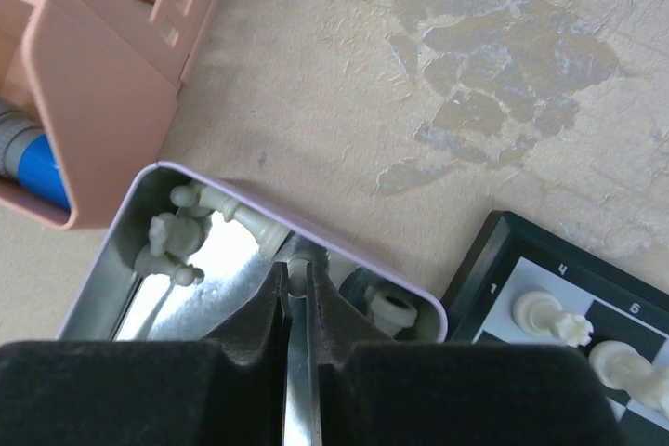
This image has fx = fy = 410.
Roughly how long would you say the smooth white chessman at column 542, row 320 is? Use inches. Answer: 1.1 inches
